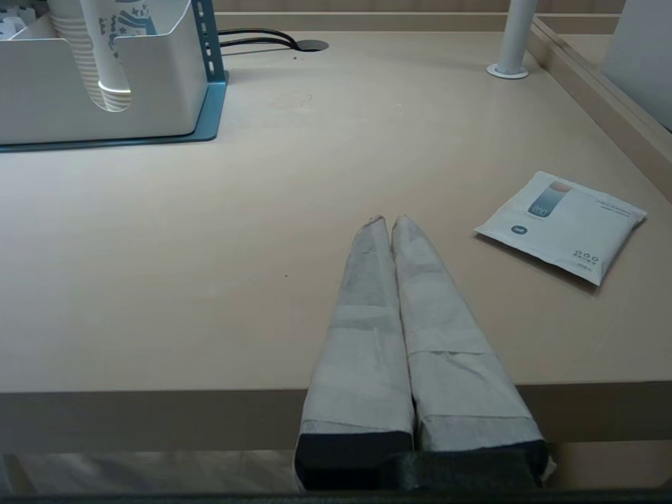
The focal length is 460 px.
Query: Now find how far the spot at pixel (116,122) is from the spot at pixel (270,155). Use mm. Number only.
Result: 161
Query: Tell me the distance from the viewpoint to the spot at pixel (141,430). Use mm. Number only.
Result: 306
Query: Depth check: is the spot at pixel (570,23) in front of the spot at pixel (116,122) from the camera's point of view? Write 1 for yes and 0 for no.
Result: 0
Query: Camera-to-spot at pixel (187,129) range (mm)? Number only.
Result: 493
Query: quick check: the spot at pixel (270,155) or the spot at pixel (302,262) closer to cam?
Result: spot at pixel (302,262)
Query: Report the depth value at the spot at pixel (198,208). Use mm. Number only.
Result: 405
